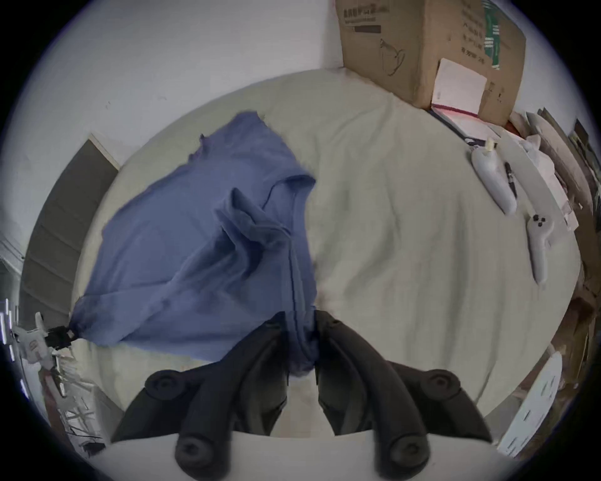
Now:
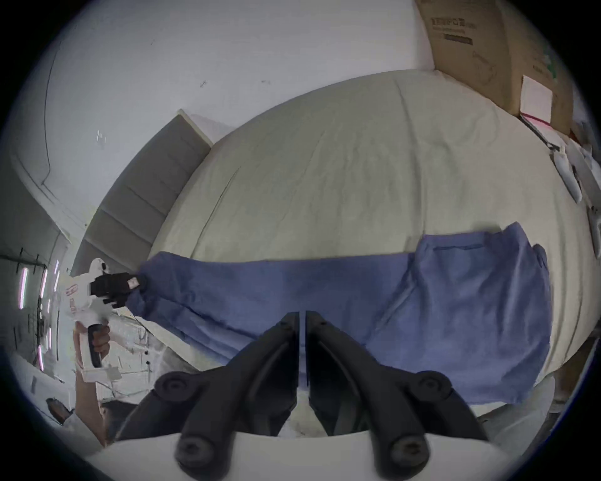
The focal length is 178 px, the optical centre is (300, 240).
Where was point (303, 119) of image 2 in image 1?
[176, 147]
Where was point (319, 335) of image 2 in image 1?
on the gripper
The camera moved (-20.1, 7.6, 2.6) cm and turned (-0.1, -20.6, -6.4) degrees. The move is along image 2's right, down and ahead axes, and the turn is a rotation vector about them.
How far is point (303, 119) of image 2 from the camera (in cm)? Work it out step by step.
In image 1: (176, 147)
Lens distortion: too large to triangulate
Estimated depth ≈ 52.0 cm
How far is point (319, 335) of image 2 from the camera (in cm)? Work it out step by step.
In image 1: it moves with the camera, so can't triangulate
Estimated depth ≈ 7.7 cm
